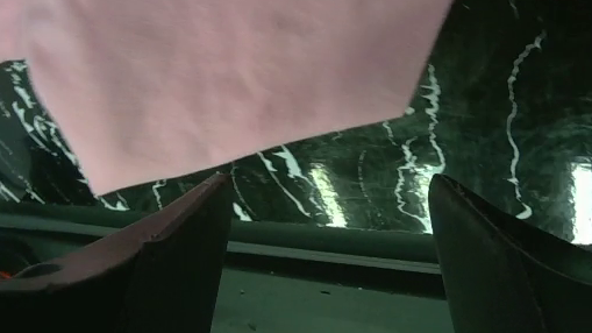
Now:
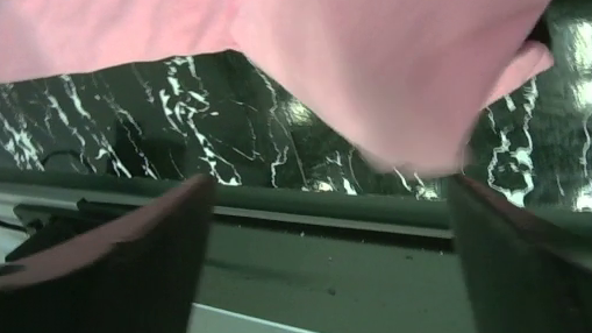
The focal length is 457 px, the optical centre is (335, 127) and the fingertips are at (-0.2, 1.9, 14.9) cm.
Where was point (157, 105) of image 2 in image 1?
[15, 121]
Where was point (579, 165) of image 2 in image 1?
[509, 186]
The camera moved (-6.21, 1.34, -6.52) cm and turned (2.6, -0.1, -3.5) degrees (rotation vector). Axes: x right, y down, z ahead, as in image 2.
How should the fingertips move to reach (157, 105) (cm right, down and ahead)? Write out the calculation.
Match in image 1: (15, 121)
Lens distortion: small
With the camera's turn undone = (15, 121) rotated by (-2.6, 0.1, 3.5) degrees = (17, 122)
Shift in x = 17 − 157 = -140 px
Pixels from centre = 17 − 335 = -318 px
Depth = (focal length × move right − pixels from centre × move ahead) / shift = (457 × (-6.21) − (-318) × (-6.52)) / (-140) = (-2837.97 − 2073.36) / (-140) = -4911.33 / (-140) = 35.1 cm
Right of the camera = (x − centre x) × depth / focal length = (157 − 335) × 35.1 / 457 = -13.7 cm
Down from the camera = (y − centre y) × depth / focal length = (105 − 127) × 35.1 / 457 = -1.7 cm
Offset = (right, down, depth) − fingertips = (-13.7, -1.7, 35.1) − (-0.2, 1.9, 14.9) = (-13.5, -3.6, 20.2) cm
Between the fingers? no
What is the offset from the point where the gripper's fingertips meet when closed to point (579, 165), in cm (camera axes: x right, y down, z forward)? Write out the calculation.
Match in image 1: (509, 186)
Lens distortion: small
With the camera's turn undone = (509, 186) rotated by (-2.6, 0.1, 3.5) degrees = (507, 218)
Shift in x = 507 − 579 = -72 px
Pixels from centre = 507 − 335 = 172 px
Depth = (focal length × move right − pixels from centre × move ahead) / shift = (457 × (-6.21) − 172 × (-6.52)) / (-72) = (-2837.97 − (-1121.44)) / (-72) = -1716.53 / (-72) = 23.8 cm
Right of the camera = (x − centre x) × depth / focal length = (579 − 335) × 23.8 / 457 = 12.7 cm
Down from the camera = (y − centre y) × depth / focal length = (165 − 127) × 23.8 / 457 = 2.0 cm
Offset = (right, down, depth) − fingertips = (12.7, 2.0, 23.8) − (-0.2, 1.9, 14.9) = (12.9, 0.1, 8.9) cm
Between the fingers? no
